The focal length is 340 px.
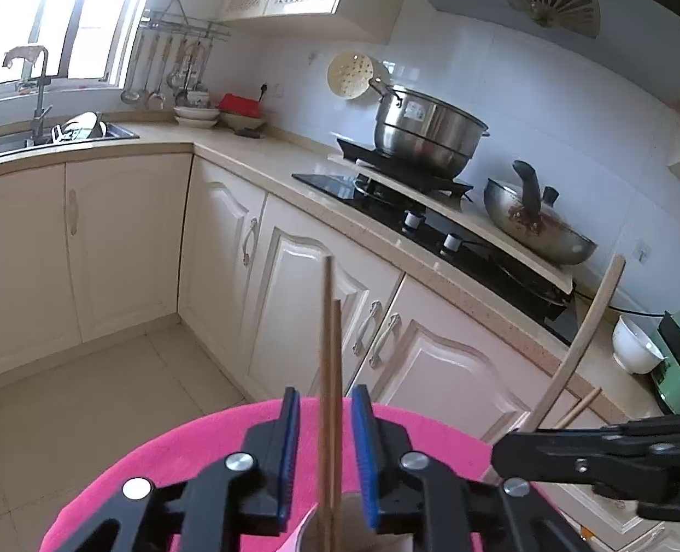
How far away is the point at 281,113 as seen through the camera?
57.18 inches

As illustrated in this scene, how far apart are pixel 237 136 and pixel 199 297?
0.65 m

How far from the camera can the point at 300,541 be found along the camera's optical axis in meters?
0.12

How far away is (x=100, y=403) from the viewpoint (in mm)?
846

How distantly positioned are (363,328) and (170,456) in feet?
1.58

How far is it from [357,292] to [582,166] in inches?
31.08

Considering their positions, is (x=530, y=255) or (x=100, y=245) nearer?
(x=530, y=255)

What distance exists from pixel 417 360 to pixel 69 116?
4.894 ft

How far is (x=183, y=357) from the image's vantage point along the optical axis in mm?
1163

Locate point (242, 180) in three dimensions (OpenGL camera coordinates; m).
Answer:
(-0.252, 0.256, -0.835)

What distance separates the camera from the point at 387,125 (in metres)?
0.77

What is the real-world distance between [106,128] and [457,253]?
118.0cm

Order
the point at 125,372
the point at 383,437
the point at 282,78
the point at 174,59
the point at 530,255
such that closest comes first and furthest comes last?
the point at 383,437 < the point at 530,255 < the point at 125,372 < the point at 174,59 < the point at 282,78

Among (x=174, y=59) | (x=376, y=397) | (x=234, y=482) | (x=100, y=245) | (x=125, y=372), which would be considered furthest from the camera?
(x=174, y=59)

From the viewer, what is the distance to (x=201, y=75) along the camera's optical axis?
4.229 ft

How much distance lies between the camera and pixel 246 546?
0.18 metres

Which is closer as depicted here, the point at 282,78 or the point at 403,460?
the point at 403,460

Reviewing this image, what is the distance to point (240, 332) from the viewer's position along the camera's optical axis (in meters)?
1.00

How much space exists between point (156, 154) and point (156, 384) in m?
0.77

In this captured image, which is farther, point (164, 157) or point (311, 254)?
point (164, 157)

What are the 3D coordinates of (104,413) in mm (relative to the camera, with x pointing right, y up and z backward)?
(-767, -428, -826)

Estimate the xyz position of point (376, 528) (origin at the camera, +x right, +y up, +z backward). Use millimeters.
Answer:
(9, -56, -60)

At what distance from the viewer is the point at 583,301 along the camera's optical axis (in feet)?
2.56
